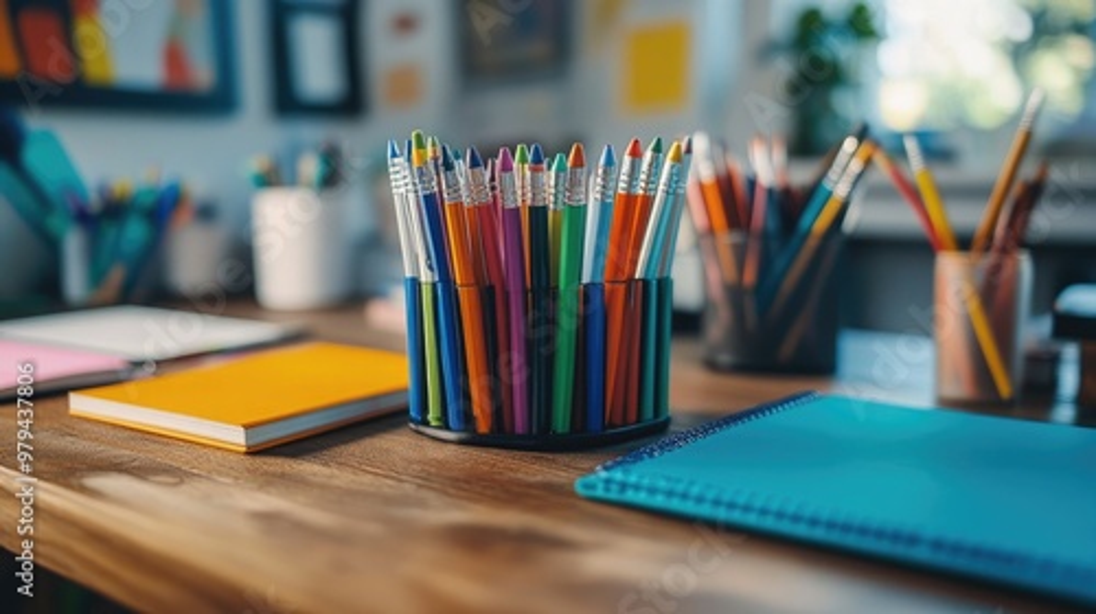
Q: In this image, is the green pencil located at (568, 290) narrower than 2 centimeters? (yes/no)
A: Yes.
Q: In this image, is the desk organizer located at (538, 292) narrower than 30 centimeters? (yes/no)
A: Yes.
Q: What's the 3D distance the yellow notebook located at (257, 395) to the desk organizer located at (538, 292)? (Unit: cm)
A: 21.0 centimeters.
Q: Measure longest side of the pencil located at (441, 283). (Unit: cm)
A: 17.2 centimeters.
